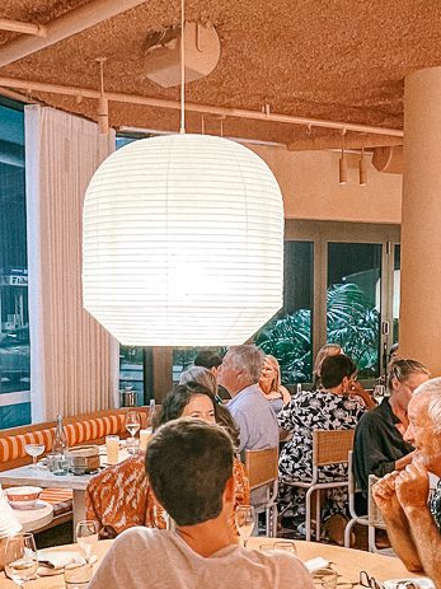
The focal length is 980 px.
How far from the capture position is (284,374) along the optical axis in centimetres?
1133

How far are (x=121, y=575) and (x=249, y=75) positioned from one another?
571 cm

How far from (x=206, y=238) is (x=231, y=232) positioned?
0.25ft

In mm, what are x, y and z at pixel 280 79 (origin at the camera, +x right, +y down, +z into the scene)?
(431, -1561, 7559)

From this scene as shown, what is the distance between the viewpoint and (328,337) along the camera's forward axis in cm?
1152

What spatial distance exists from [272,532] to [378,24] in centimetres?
329

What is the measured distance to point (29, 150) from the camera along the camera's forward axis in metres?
8.05

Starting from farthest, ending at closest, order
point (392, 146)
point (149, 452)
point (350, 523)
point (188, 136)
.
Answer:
1. point (392, 146)
2. point (350, 523)
3. point (188, 136)
4. point (149, 452)

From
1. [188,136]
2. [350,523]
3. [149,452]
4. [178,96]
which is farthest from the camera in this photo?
[178,96]

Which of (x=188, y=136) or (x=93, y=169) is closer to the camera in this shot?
(x=188, y=136)

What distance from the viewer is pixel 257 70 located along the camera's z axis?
7.23m

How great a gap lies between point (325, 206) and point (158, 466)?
367 inches

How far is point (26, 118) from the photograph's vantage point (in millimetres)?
8098

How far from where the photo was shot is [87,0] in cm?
546

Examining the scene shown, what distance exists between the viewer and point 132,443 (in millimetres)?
6004

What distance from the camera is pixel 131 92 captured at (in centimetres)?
799

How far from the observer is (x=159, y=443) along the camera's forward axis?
7.10 feet

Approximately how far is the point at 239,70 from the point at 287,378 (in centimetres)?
489

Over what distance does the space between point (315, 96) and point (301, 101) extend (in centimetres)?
28

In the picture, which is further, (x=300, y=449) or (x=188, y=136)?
(x=300, y=449)

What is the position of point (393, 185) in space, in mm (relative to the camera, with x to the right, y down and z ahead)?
(2003, -1243, 11872)

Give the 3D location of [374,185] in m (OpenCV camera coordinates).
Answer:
(1.77, -1.23, 11.76)

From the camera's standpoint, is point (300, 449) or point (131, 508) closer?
point (131, 508)
